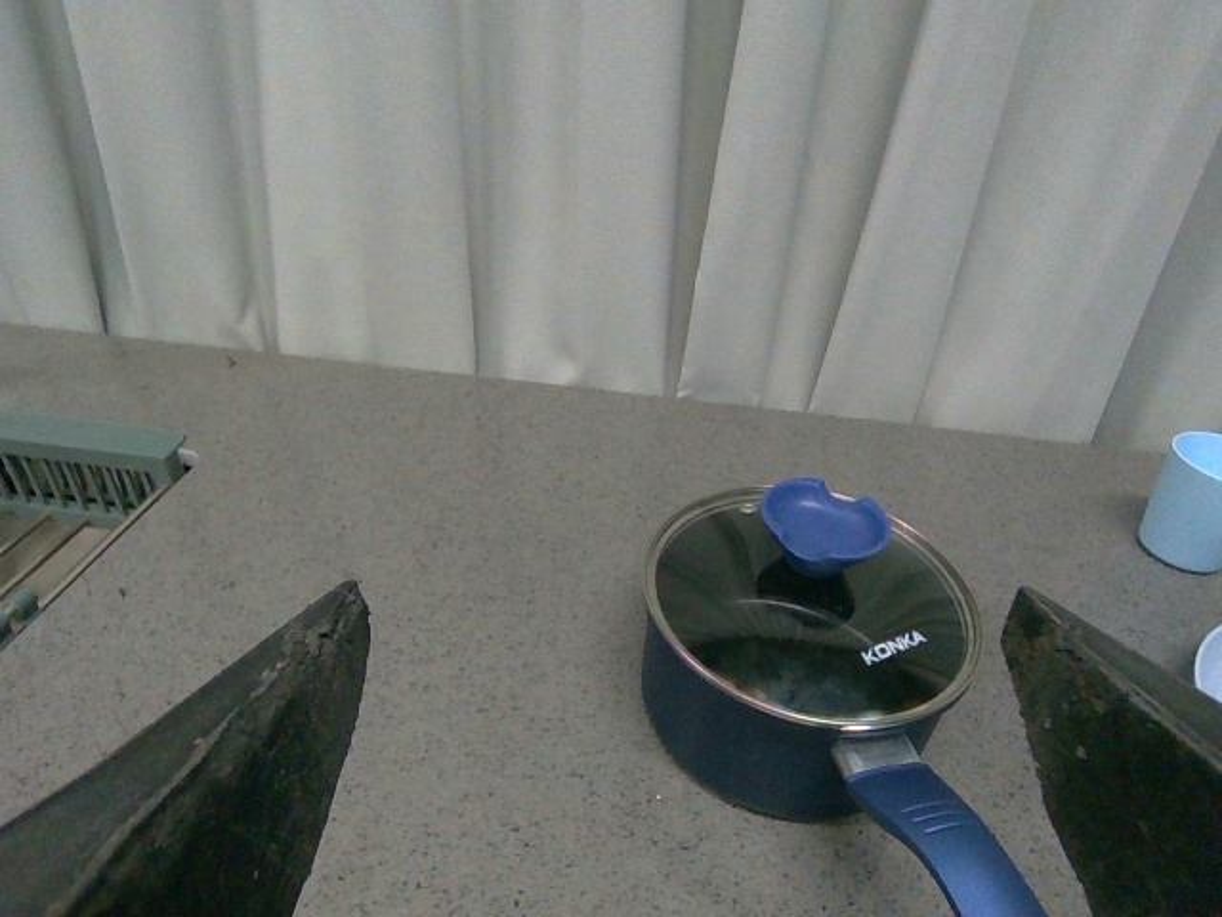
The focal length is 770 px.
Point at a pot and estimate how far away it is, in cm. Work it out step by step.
Position in the image: (854, 648)
Edge pixels: (669, 750), (967, 685)
Size in pixels = √((967 - 669)² + (750 - 685)²) = 305 px
True size ≈ 14.7 cm
Distance from the camera = focal length × true size / size in pixels = 770 × 14.7 / 305 = 37.1 cm
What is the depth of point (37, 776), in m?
0.375
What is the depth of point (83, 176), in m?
0.709
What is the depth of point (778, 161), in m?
0.588
